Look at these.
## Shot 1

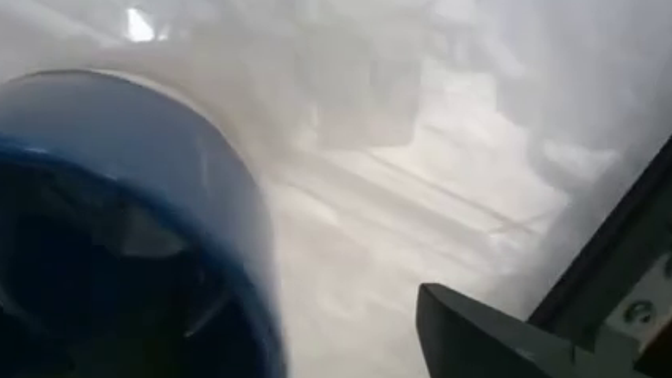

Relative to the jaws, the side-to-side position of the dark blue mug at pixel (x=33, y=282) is nine centimetres left.
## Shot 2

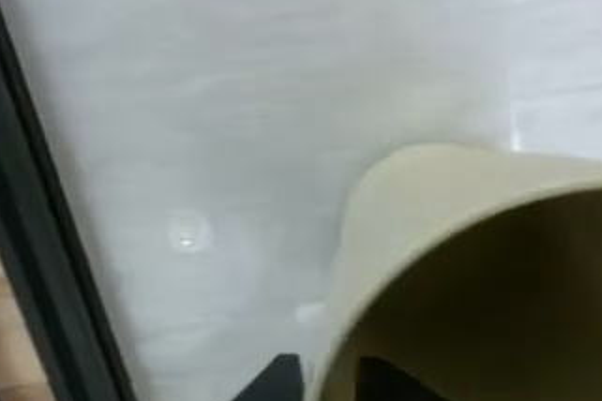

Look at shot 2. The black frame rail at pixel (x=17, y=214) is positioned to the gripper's left.
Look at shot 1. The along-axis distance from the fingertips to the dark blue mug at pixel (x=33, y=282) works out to six centimetres.
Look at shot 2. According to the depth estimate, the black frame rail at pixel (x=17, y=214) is twenty centimetres from the camera.
